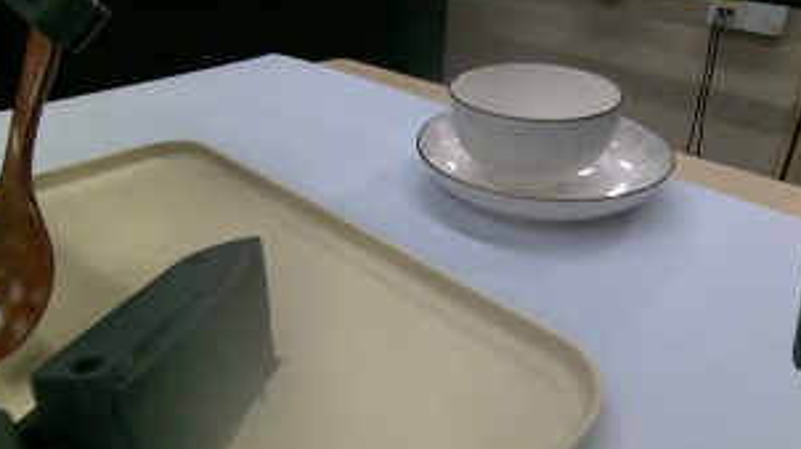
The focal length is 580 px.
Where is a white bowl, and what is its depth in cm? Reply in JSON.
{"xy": [563, 104], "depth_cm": 42.1}
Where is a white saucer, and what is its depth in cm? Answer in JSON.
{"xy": [637, 163], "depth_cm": 40.2}
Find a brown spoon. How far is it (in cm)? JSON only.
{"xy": [1, 290], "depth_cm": 23.1}
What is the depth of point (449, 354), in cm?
26.3
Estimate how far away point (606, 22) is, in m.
1.569
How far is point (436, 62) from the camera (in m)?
1.455
